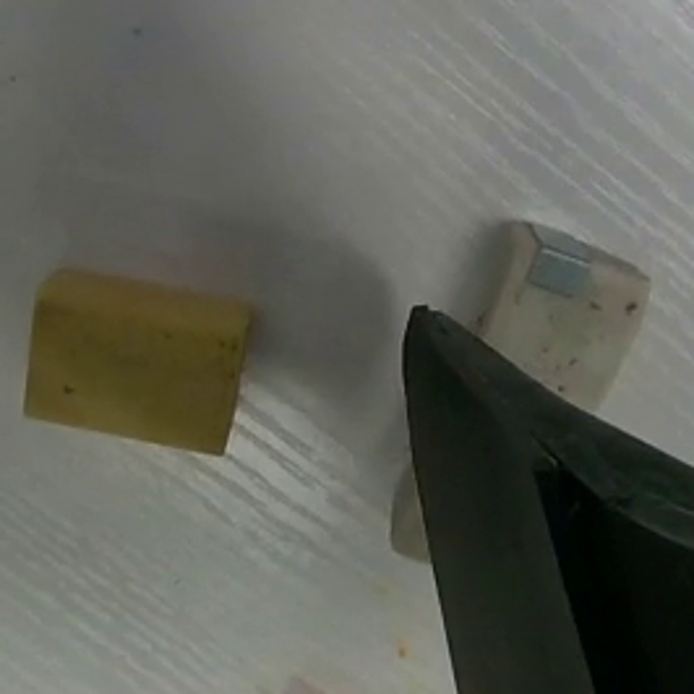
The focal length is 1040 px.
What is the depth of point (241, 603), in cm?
17.6
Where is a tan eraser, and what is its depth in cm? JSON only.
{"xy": [134, 358], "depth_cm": 15.3}
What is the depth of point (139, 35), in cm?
15.3
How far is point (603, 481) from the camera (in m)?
0.085
